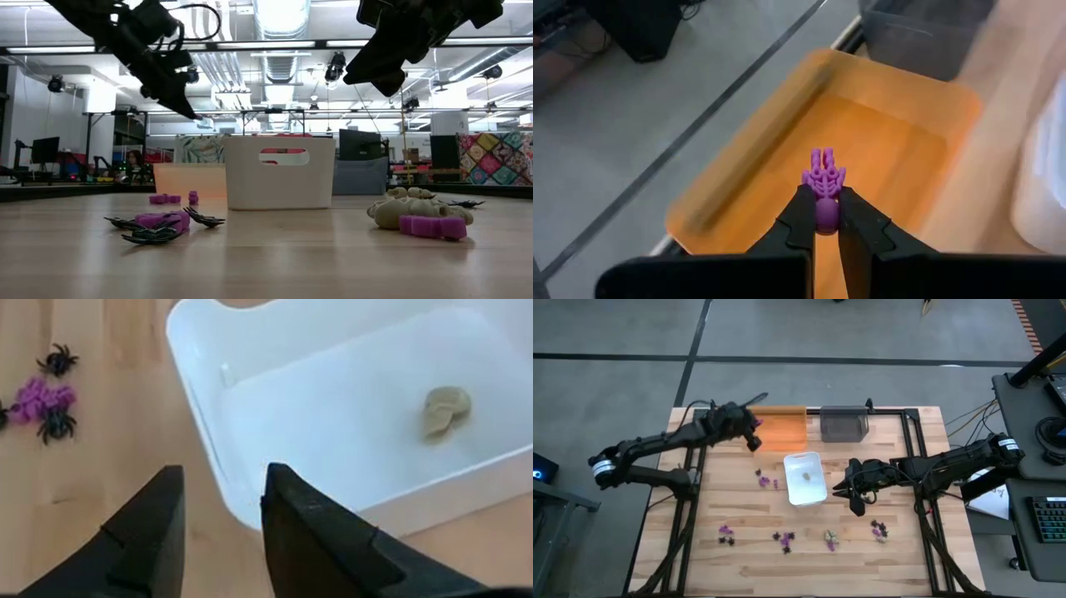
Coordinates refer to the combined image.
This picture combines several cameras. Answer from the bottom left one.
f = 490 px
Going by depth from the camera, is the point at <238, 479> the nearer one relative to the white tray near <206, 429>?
No.
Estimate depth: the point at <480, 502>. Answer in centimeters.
25.0
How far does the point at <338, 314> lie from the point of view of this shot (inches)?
11.7
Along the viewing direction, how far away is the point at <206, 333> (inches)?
10.4
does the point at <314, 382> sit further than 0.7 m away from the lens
No.
